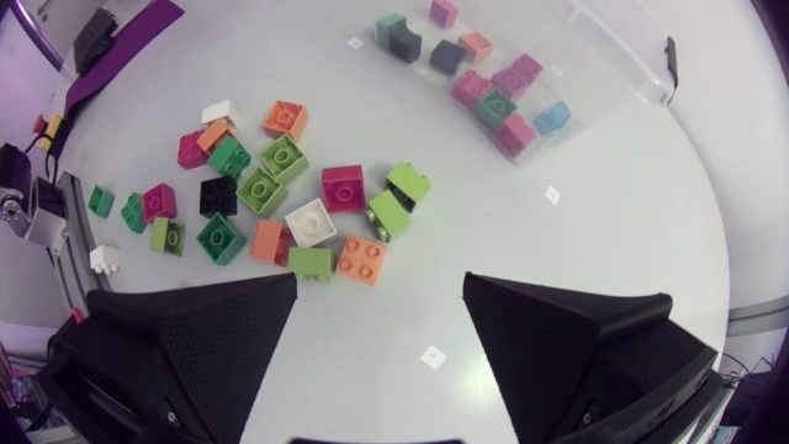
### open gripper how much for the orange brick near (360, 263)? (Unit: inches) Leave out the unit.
1

